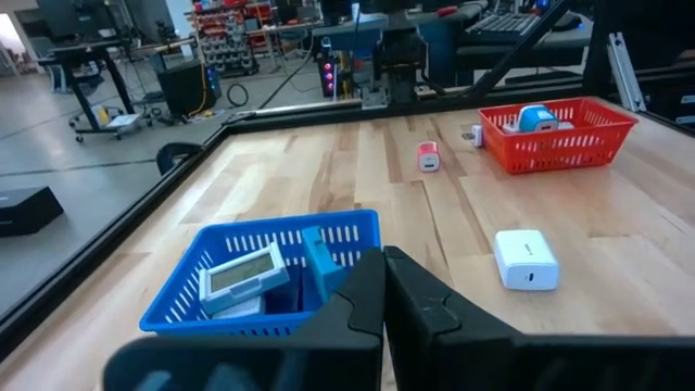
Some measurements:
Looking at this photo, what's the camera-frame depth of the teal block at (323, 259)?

approximately 0.253 m

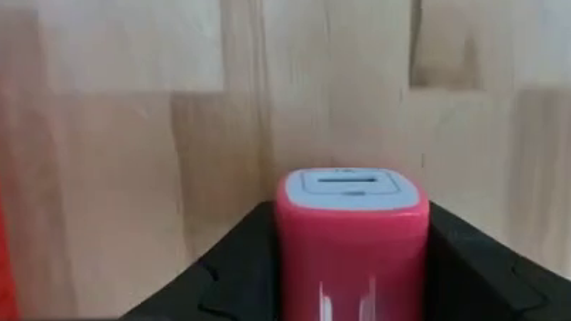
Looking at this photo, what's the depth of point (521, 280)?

approximately 0.066 m

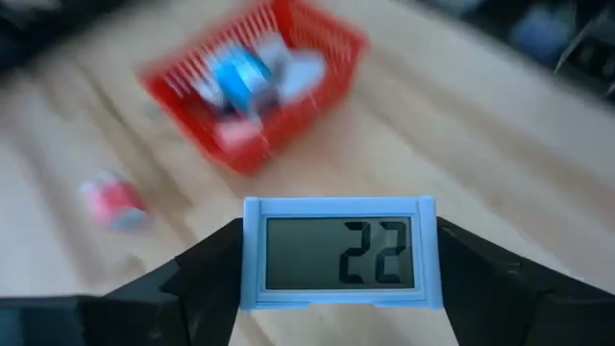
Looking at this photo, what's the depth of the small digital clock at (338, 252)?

approximately 0.095 m

